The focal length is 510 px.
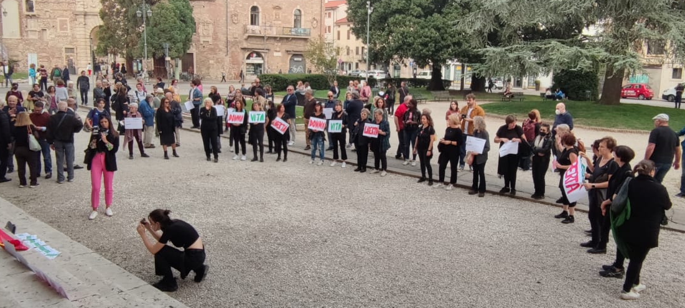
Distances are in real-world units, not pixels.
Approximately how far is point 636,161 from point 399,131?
6.76m

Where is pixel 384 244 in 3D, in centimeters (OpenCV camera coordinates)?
(63, 132, 750)

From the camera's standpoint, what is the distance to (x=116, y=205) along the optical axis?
30.6 ft

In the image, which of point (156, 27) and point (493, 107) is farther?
point (156, 27)

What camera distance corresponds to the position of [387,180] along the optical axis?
1176 cm

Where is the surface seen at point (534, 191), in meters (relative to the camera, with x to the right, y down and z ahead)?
(3.91, 0.76, 10.23)

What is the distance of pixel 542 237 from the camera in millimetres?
7917

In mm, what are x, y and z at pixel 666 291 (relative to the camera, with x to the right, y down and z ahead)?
(3865, 1640, 5993)

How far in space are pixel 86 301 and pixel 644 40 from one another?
974 inches

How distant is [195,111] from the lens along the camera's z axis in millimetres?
18275

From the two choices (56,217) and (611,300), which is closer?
(611,300)

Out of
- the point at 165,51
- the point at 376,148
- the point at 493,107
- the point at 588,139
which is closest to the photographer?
the point at 376,148

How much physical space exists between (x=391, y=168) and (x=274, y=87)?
2798 cm

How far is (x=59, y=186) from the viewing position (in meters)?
10.6

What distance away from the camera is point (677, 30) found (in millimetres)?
20924

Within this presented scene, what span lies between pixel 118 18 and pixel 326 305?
47709 mm

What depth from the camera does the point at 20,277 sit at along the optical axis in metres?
5.37

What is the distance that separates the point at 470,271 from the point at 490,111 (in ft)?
69.0

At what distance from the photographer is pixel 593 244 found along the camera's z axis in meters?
7.37

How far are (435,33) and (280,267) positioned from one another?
102 ft

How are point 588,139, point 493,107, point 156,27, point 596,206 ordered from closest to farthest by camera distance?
point 596,206
point 588,139
point 493,107
point 156,27

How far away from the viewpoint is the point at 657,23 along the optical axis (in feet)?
72.4

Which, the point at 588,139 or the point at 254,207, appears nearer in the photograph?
the point at 254,207
